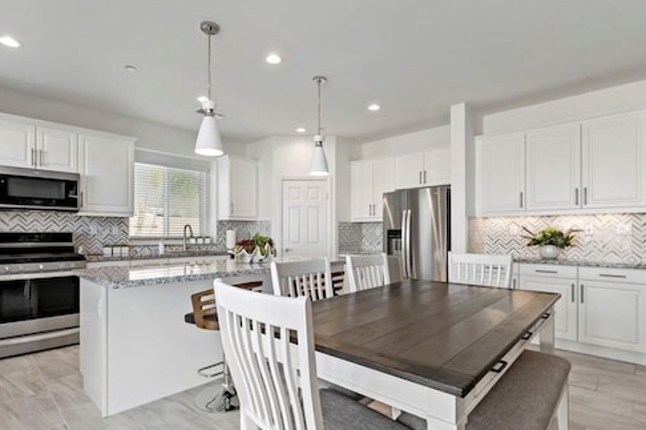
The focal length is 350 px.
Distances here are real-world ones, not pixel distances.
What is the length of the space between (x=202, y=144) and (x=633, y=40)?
327 cm

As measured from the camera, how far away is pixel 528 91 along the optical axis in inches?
149

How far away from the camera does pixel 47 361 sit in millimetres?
2985

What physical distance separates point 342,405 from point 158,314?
1.60 meters

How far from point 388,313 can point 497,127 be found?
3.64 m

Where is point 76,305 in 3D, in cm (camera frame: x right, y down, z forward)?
(-253, 93, 344)

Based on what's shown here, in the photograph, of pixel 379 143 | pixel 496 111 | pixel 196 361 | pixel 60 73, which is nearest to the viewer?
pixel 196 361

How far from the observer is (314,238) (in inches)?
207

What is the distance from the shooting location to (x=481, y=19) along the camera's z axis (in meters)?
2.54

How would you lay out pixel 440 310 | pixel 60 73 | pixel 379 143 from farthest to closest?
pixel 379 143
pixel 60 73
pixel 440 310

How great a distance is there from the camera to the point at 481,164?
14.2ft

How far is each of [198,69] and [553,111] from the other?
374cm

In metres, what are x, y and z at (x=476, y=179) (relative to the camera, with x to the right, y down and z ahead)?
(1.81, -0.42, 4.37)

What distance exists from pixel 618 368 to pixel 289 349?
11.6 feet

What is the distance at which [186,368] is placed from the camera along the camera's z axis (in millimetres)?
2519

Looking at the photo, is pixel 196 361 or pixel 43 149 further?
pixel 43 149

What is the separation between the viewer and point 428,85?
364cm

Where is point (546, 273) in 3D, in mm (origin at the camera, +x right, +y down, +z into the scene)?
(2213, 592, 3646)

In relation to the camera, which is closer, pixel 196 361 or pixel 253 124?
pixel 196 361

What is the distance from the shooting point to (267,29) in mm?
2580

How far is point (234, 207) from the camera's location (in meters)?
5.18

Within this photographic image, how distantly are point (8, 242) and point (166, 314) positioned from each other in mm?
2406

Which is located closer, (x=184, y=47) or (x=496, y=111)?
(x=184, y=47)
